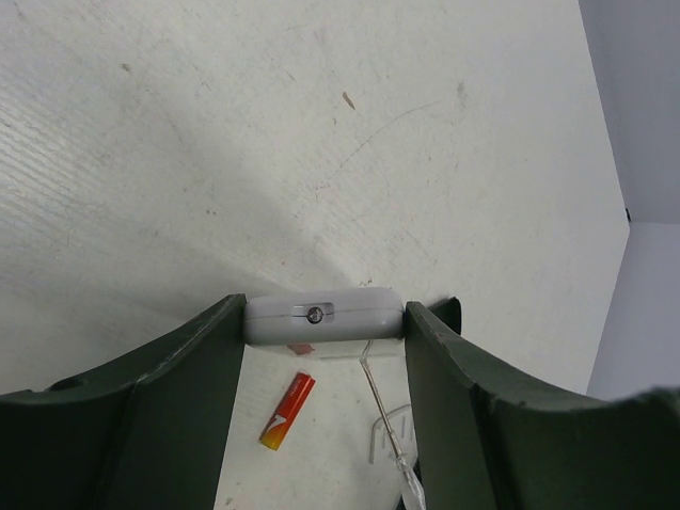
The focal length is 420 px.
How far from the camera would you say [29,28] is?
0.458 ft

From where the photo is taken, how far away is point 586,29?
53.8 centimetres

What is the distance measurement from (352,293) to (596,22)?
23.54 inches

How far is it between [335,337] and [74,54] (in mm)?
137

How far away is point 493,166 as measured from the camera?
0.383 m

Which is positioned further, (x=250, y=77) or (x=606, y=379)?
(x=606, y=379)

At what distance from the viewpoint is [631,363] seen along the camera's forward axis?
28.42 inches

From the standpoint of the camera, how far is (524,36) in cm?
39.8

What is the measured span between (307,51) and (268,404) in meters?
0.192

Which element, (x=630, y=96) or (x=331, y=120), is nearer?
(x=331, y=120)

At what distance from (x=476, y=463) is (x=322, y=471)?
228 millimetres

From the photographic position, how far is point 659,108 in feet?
1.965

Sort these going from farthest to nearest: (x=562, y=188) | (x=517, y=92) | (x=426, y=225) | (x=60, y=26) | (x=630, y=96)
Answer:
(x=630, y=96), (x=562, y=188), (x=517, y=92), (x=426, y=225), (x=60, y=26)

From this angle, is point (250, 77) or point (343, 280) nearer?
point (250, 77)

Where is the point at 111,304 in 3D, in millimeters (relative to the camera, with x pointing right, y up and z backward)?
(-92, -20, -167)

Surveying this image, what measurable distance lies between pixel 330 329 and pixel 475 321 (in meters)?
0.294

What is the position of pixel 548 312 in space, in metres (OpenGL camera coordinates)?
(0.264, -0.072, -0.530)

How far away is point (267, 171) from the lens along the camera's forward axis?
0.697ft

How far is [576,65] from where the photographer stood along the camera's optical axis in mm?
505

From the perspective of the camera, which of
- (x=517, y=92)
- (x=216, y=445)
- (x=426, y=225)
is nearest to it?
(x=216, y=445)

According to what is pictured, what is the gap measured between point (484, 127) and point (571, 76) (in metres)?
0.225

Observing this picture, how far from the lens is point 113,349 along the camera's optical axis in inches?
6.66

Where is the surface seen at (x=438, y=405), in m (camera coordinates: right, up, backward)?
(0.022, -0.034, -0.093)
